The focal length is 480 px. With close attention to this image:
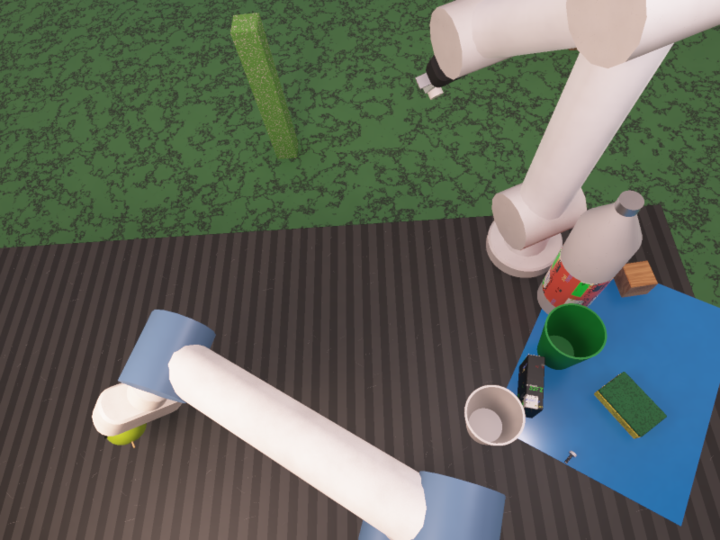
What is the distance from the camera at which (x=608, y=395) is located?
2.519 ft

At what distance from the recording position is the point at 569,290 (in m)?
0.764

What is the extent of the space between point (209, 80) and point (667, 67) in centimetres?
192.8

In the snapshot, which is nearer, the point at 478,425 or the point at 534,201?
the point at 534,201

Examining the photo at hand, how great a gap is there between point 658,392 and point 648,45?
1.939 ft

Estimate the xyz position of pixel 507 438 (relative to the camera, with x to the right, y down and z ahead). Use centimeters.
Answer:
(22.1, 25.4, 71.6)

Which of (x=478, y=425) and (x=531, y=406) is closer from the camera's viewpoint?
(x=531, y=406)

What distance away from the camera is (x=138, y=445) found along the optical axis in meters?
0.831

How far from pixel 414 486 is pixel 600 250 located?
422mm

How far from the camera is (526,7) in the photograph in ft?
1.850

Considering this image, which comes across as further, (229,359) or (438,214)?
(438,214)

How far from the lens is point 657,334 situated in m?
0.833

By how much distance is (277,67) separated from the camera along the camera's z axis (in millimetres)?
2134

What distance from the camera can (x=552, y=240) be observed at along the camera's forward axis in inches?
35.30

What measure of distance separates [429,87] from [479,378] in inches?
22.55

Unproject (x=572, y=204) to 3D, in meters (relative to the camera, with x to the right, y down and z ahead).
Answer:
(0.345, -0.106, 0.772)

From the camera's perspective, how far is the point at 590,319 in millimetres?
758
